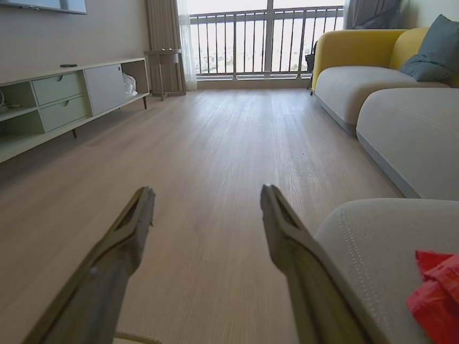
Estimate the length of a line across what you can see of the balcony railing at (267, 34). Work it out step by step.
Real size ≈ 79.1 cm
Edges: (266, 10), (269, 75)
Size in pixels = √((269 - 266)² + (75 - 10)²) = 65 px
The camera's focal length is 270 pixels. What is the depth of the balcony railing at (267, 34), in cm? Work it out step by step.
Depth = focal length × real size / size in pixels = 270 × 79.1 / 65 = 328.6 cm
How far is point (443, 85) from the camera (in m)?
1.368
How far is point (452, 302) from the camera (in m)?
0.237
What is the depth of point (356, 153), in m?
1.414
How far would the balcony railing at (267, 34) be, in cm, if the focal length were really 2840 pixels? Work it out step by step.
Depth = focal length × real size / size in pixels = 2840 × 79.1 / 65 = 3456.1 cm
